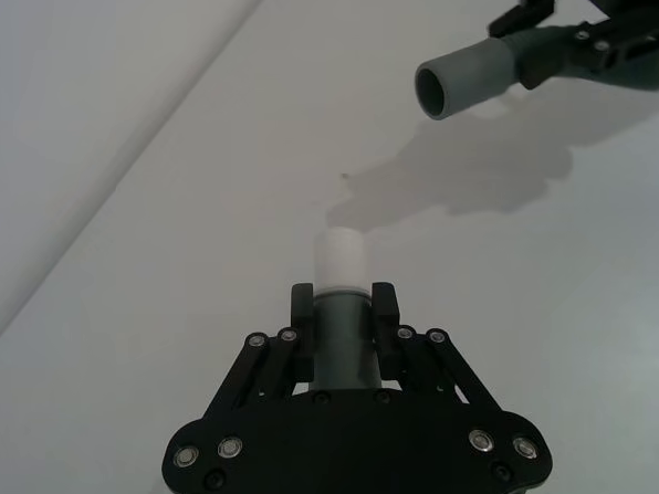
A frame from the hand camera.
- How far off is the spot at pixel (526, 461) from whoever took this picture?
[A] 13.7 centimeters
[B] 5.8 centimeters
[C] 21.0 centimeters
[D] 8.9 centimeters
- [D]
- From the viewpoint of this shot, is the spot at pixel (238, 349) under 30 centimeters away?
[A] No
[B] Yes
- [B]
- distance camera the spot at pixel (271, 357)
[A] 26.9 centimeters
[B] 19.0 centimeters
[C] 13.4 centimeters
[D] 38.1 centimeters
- [C]
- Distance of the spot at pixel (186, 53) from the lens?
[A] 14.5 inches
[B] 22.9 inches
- [A]
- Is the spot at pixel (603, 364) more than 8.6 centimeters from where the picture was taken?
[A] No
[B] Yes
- [B]
